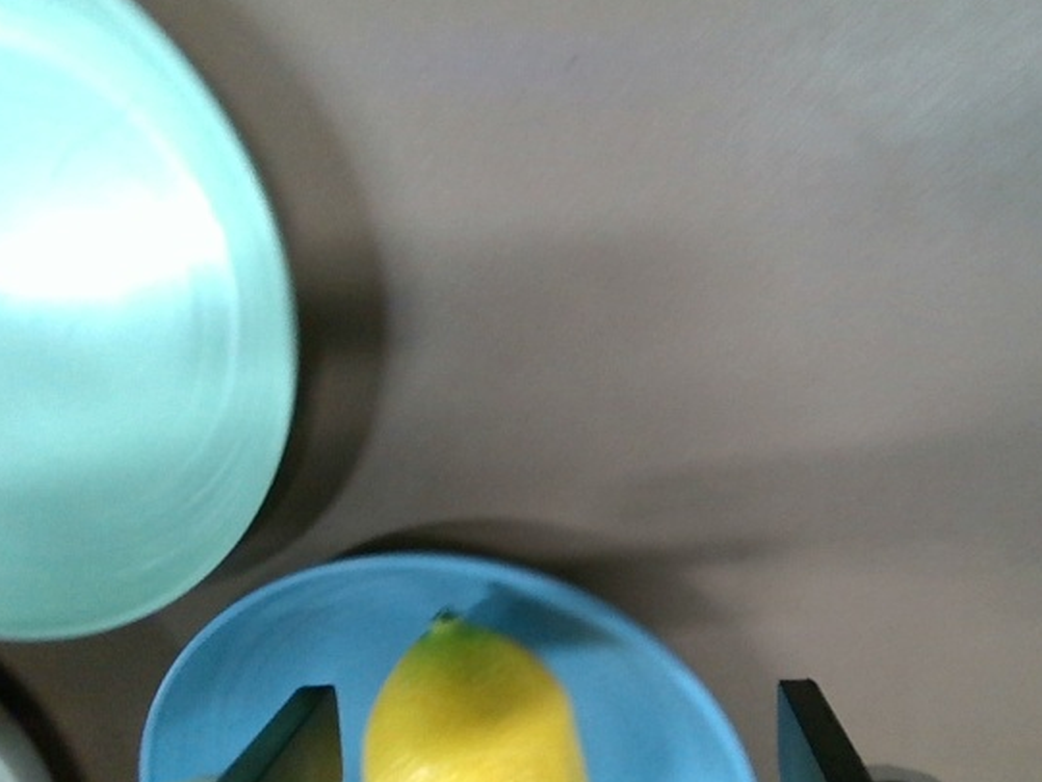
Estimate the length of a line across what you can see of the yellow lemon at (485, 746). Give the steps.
True size ~ 5.8 cm
Edge pixels: (364, 746), (580, 746)
Size in the image = 580 - 364 = 216 px
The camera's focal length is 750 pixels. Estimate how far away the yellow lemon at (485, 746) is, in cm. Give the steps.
Distance from the camera = focal length * true size / size in the image = 750 * 5.8 / 216 = 20.1 cm
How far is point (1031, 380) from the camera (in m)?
0.201
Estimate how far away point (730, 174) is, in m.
0.193
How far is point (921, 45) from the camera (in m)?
0.180
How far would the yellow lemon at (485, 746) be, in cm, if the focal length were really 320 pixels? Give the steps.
Distance from the camera = focal length * true size / size in the image = 320 * 5.8 / 216 = 8.6 cm
